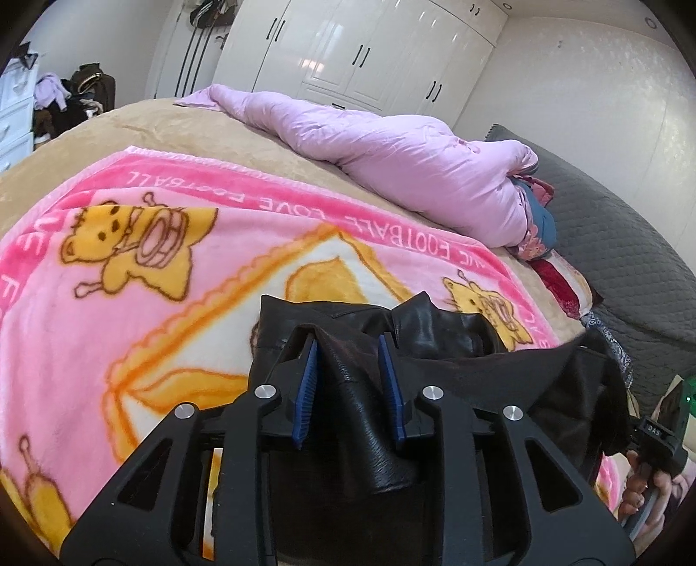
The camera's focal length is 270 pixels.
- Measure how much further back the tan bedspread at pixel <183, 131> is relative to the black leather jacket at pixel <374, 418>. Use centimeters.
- 55.3 cm.
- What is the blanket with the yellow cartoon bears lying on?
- The bear blanket is lying on the tan cover of the bed.
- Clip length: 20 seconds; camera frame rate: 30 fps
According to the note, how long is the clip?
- 20 seconds
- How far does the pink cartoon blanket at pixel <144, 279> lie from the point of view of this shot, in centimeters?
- 22.6 cm.
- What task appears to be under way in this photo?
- A gripper seems to be handling or folding a black garment on a bed.
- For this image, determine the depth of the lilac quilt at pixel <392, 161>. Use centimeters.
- 68.6 cm.
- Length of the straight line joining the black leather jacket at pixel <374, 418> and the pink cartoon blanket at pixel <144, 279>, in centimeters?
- 27.2 cm.
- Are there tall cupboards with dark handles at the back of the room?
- Yes, there are.
